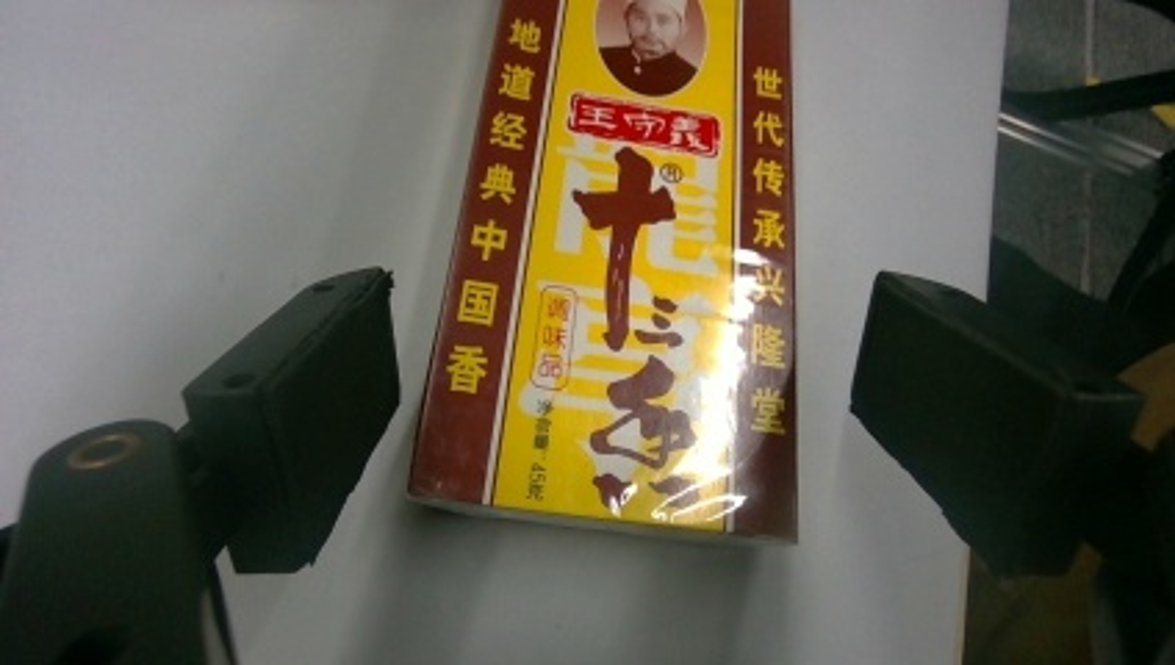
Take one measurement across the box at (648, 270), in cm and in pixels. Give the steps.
Actual size ~ 5.9 cm
Endpoints: (450, 270), (793, 270)
Size in pixels = 793 - 450 = 343 px
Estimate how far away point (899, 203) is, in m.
0.144
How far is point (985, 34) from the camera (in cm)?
16.8
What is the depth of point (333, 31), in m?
0.135
